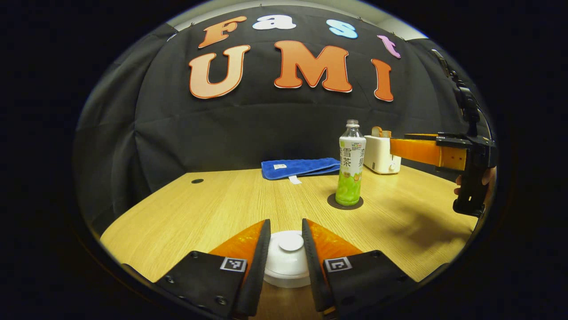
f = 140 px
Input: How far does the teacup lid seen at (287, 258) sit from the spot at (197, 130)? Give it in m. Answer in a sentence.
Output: distance from the spot at (197, 130) to the teacup lid seen at (287, 258) is roughly 0.686 m
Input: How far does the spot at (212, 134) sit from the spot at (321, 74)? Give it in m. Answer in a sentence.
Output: distance from the spot at (321, 74) to the spot at (212, 134) is roughly 0.605 m
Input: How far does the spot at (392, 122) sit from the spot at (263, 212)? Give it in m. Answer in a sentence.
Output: distance from the spot at (263, 212) to the spot at (392, 122) is roughly 0.833 m
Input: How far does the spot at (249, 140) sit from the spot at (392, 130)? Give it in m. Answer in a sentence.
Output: distance from the spot at (392, 130) to the spot at (249, 140) is roughly 0.787 m
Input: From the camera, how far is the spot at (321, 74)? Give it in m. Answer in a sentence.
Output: Looking through the camera, the spot at (321, 74) is about 0.525 m away.
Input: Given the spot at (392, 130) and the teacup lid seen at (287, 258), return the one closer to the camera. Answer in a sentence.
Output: Of the spot at (392, 130) and the teacup lid seen at (287, 258), the camera is closer to the teacup lid seen at (287, 258).
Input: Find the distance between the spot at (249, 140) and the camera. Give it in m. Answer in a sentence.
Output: The distance from the camera to the spot at (249, 140) is 0.632 m.
